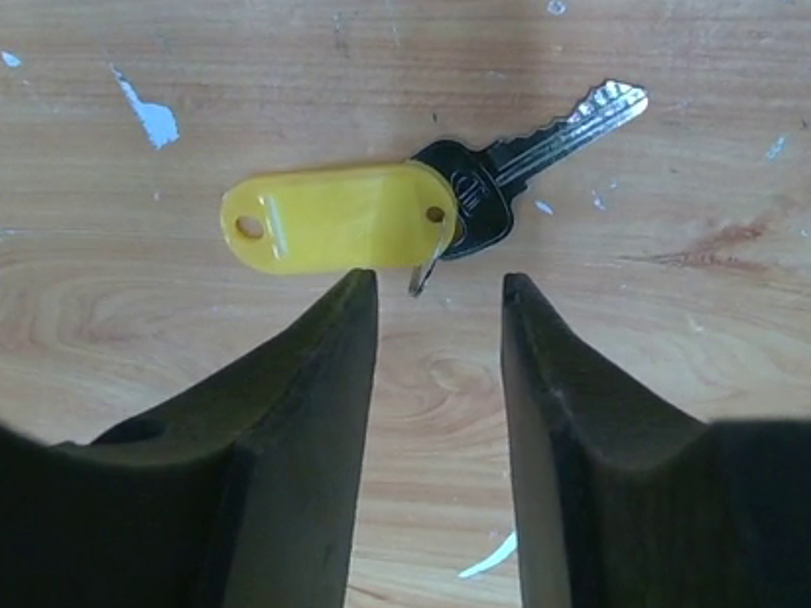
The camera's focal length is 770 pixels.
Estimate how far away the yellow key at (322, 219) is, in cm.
16.3
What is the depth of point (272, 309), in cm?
16.9
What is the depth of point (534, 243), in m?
0.16
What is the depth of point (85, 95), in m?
0.15
